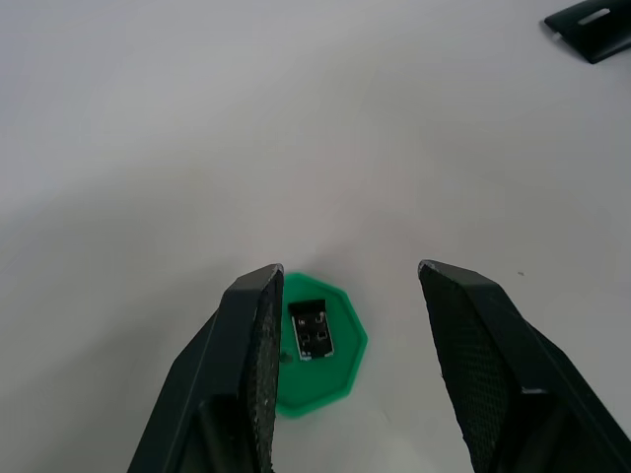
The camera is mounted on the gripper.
- I want to know how far the small black receiver at (x=311, y=330) is from the camera. Report lengths in cm.
= 13.5
- I want to know how far pixel (x=487, y=323) is from the camera. Report lengths in cm.
= 6.6
- I want to know how far pixel (x=175, y=368) is from the camera. Report lengths in cm.
= 6.3
- I want to know how far pixel (x=516, y=347) is from the camera. Report lengths in cm.
= 6.2
- I want to know how far pixel (x=225, y=350) is from the camera. Report lengths in cm.
= 6.3
